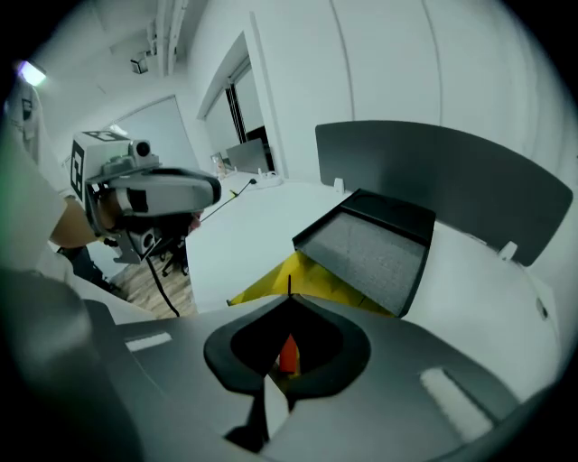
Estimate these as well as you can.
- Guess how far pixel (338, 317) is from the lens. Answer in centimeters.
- Approx. 6.9 centimeters
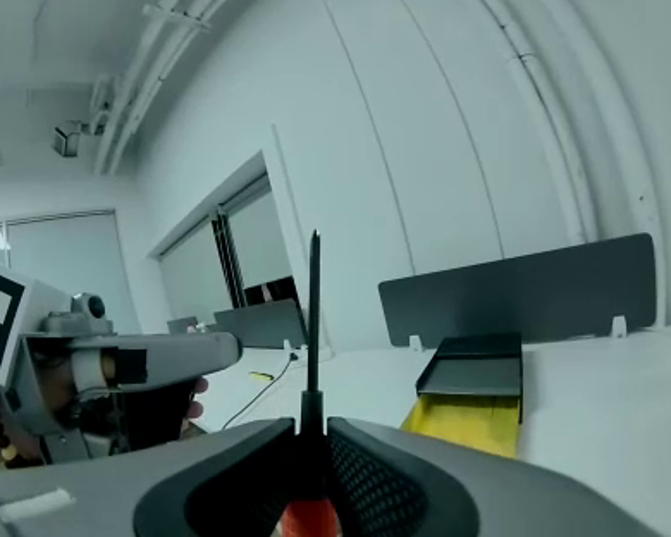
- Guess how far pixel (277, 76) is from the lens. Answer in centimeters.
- Approx. 114.5 centimeters
